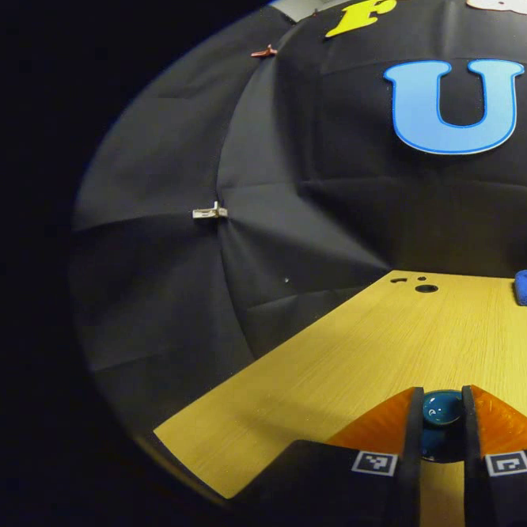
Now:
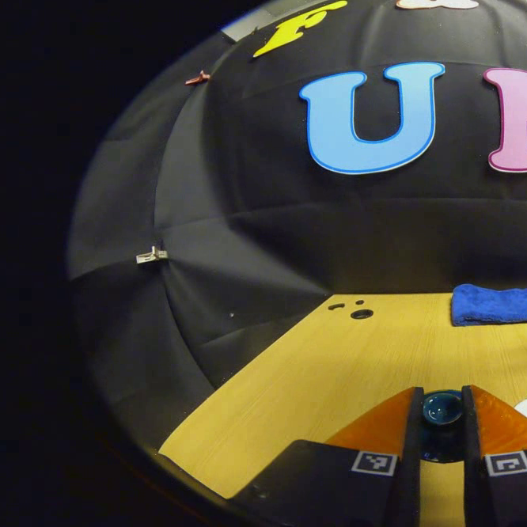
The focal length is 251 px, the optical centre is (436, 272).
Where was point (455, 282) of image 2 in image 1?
[516, 268]
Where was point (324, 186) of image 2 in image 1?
[403, 163]
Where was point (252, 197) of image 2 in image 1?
[326, 166]
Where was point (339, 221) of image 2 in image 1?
[415, 198]
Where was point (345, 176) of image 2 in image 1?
[428, 154]
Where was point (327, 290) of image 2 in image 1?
[387, 265]
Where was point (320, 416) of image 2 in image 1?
[395, 375]
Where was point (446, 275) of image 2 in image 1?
[508, 261]
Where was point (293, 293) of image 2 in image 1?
[354, 265]
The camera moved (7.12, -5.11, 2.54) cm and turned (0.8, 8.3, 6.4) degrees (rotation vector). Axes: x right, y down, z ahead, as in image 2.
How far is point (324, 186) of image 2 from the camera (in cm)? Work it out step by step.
Same point in image 1: (403, 163)
Lens distortion: too large to triangulate
Depth ≈ 51.4 cm
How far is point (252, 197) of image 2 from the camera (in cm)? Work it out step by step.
Same point in image 1: (326, 166)
Lens distortion: too large to triangulate
Depth ≈ 49.9 cm
